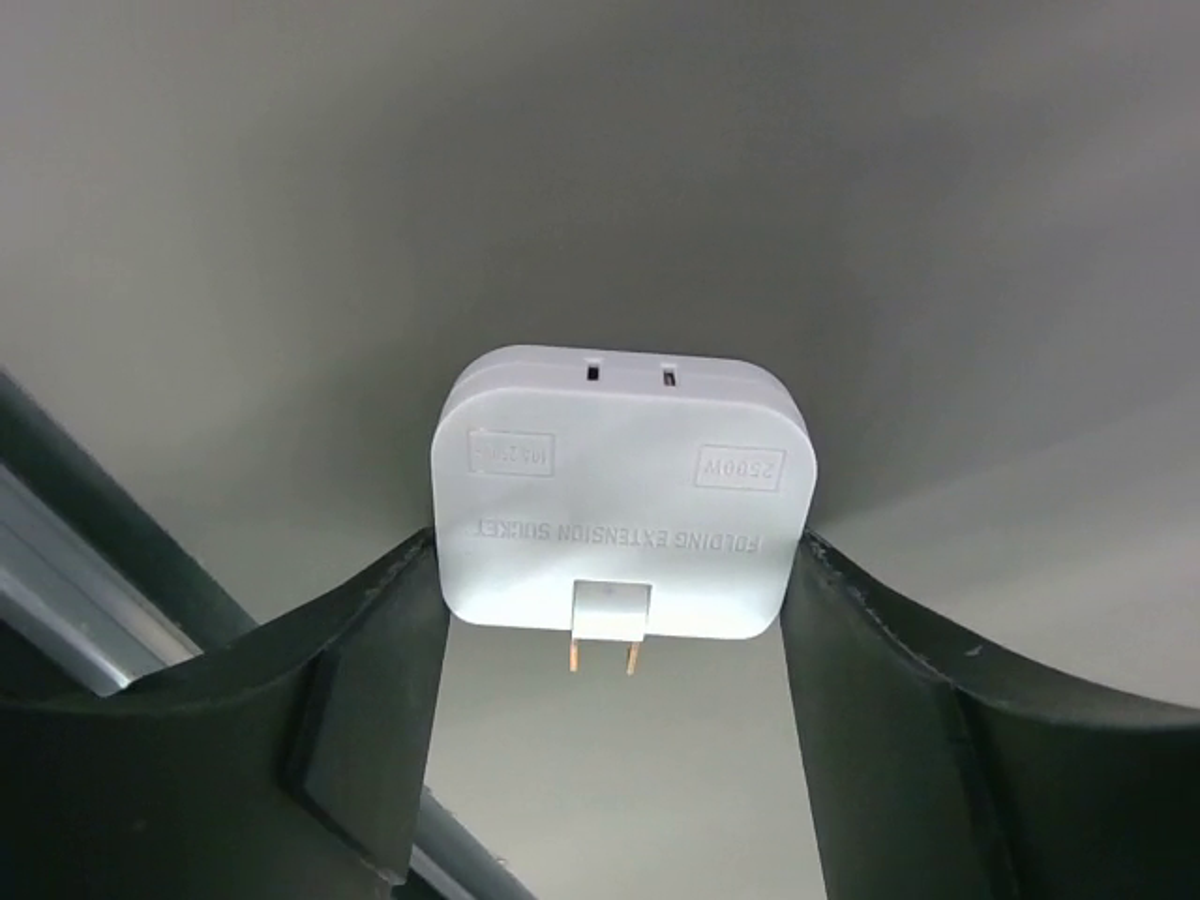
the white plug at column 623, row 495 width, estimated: 6.4 cm
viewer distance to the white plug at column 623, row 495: 12.5 cm
